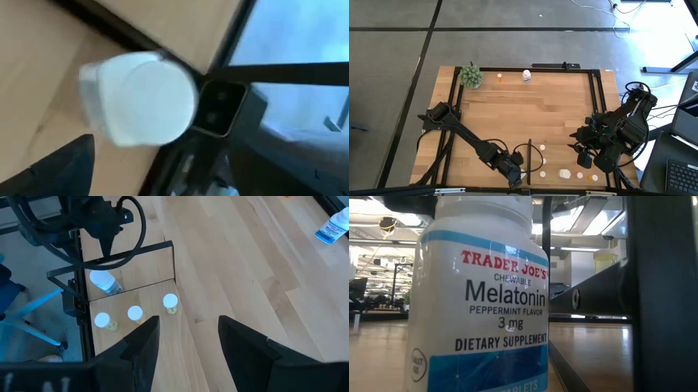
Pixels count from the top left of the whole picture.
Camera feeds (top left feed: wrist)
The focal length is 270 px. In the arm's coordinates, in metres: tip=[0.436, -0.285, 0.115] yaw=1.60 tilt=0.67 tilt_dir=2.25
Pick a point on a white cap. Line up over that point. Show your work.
White cap: pixel (141, 98)
Going straight down, the gripper lands at: (121, 141)
Gap right in the image ≈ 0.006 m
Gap up in the image ≈ 0.021 m
Image right, in the arm's axes = (cos(yaw), sin(yaw)) = (cos(1.60), sin(1.60)) = (-0.029, 1.000)
Image up, in the arm's axes = (-sin(yaw), cos(yaw)) = (-1.000, -0.029)
Move = gap right × image right + gap up × image up = 0.006 × (-0.029, 1.000) + 0.021 × (-1.000, -0.029) = (-0.021, 0.005) m
New position = tip + move = (0.436, -0.285) + (-0.021, 0.005) = (0.415, -0.280) m
Distance to move = √((-0.021)² + 0.005²) = 0.022 m
Lined up before moving (within 0.02 m)? 0.022 ≥ 0.02, so no
